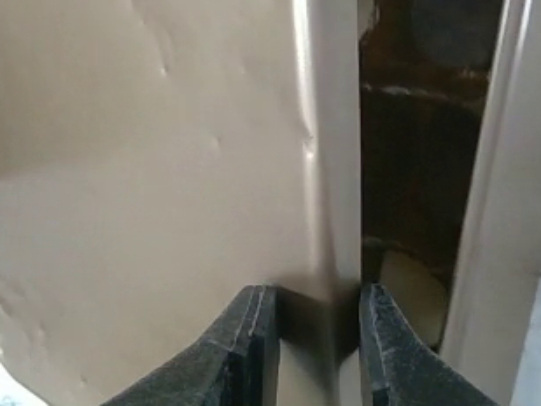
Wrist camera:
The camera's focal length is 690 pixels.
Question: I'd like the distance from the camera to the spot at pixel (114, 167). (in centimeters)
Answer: around 18.1 cm

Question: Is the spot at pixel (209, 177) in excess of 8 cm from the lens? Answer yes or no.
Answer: yes

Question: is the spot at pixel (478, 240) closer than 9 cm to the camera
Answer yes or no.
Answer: no

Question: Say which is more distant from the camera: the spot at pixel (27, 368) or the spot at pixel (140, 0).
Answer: the spot at pixel (27, 368)

